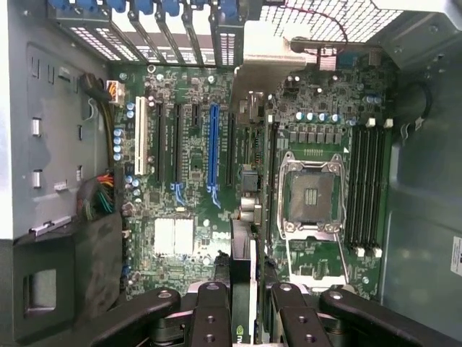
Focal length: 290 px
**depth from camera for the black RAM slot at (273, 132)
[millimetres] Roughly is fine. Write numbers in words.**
Three hundred twenty-two millimetres.

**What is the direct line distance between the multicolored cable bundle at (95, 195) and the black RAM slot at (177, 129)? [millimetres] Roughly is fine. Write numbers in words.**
One hundred eleven millimetres.

